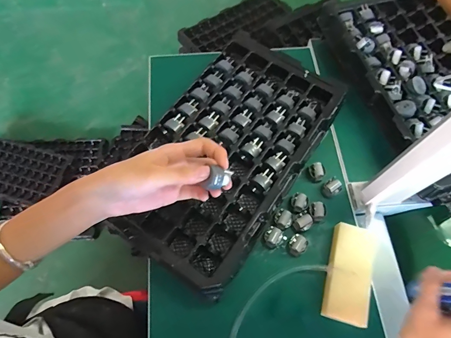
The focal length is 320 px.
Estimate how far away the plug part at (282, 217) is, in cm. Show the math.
Endpoints: (282, 208), (282, 229)
Physical size ≈ 2.9 cm
Apparent size = 229 - 208 = 21 px
Distance from the camera = focal length × physical size / apparent size = 320 × 2.9 / 21 = 44.2 cm
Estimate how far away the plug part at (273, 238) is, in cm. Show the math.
Endpoints: (278, 228), (267, 246)
Physical size ≈ 2.9 cm
Apparent size = √((278 - 267)² + (246 - 228)²) = 21 px
Distance from the camera = focal length × physical size / apparent size = 320 × 2.9 / 21 = 44.2 cm
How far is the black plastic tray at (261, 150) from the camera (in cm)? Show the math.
Endpoints: (291, 57), (160, 263)
Physical size ≈ 34.4 cm
Apparent size = √((291 - 160)² + (263 - 57)²) = 244 px
Distance from the camera = focal length × physical size / apparent size = 320 × 34.4 / 244 = 45.1 cm
